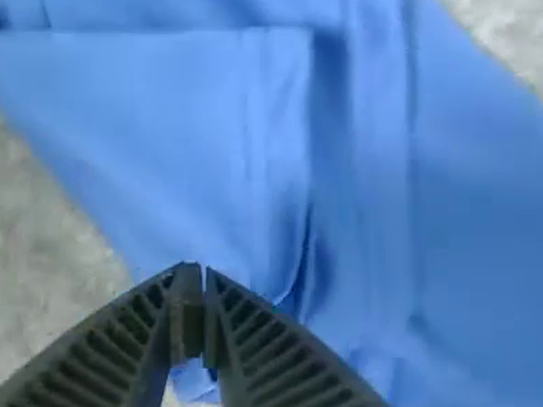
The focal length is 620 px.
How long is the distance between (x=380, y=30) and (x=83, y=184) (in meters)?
0.093

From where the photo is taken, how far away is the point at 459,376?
207mm

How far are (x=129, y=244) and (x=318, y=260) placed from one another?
0.173ft

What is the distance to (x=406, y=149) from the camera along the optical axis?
185 mm

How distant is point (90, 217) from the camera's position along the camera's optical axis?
177mm

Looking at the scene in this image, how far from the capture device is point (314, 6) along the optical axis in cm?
17.1

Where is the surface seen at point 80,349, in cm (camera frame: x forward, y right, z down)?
(9.8, -3.0, 2.3)

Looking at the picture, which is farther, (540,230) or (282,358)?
(540,230)

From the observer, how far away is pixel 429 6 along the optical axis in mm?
182

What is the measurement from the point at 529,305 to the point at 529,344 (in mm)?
13

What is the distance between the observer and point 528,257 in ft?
0.662

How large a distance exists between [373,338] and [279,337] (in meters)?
0.090

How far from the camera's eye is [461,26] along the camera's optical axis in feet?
0.609

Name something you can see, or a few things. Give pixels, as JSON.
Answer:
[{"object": "blue shirt", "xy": [337, 127]}]

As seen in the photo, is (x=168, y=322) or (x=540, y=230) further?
(x=540, y=230)

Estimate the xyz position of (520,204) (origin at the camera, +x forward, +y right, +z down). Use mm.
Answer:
(198, 77, 0)

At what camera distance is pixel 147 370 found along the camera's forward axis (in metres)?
0.101

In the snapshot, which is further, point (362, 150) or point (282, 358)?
point (362, 150)
